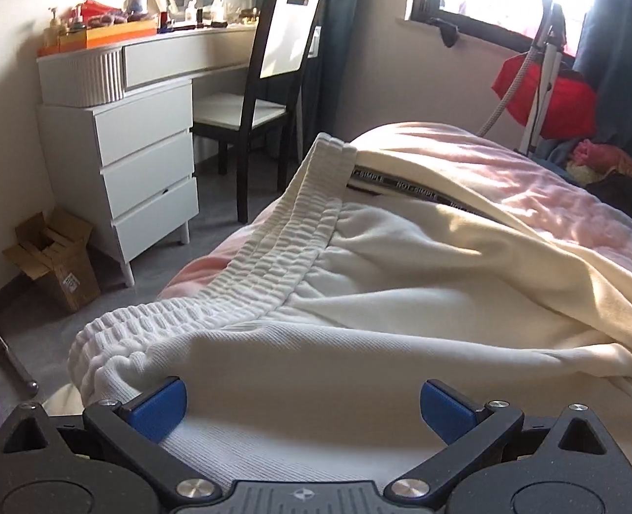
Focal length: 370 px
viewer distance to point <493, 335> (centimetres) ... 23.2
estimated depth of point <474, 160> (centimetres) ... 52.7
sensor-to-point <49, 228> distance (centimetres) ... 104.9
farther of point <511, 256> and point <0, 200> ... point <0, 200>
point <491, 240> camera depth (centimetres) ... 27.5
